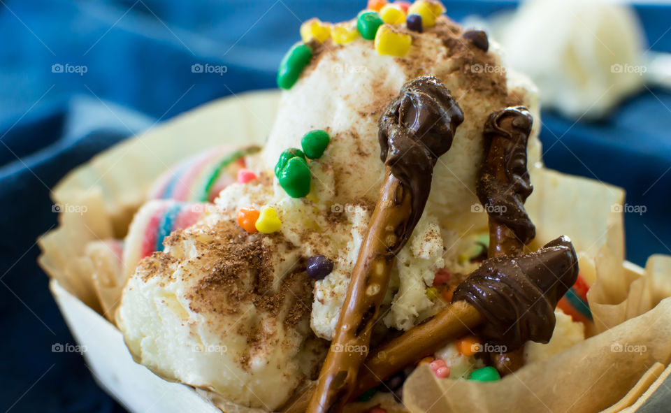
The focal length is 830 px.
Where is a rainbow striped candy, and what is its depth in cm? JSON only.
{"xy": [202, 175], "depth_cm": 21.8}
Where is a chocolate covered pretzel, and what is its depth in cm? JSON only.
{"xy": [507, 196], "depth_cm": 15.8}
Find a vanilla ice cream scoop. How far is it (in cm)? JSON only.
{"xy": [362, 103], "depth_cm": 16.7}
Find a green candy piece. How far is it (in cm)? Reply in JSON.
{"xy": [293, 65], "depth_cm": 17.5}
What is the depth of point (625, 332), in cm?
15.4
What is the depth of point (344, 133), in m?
0.166
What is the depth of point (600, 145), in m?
0.297
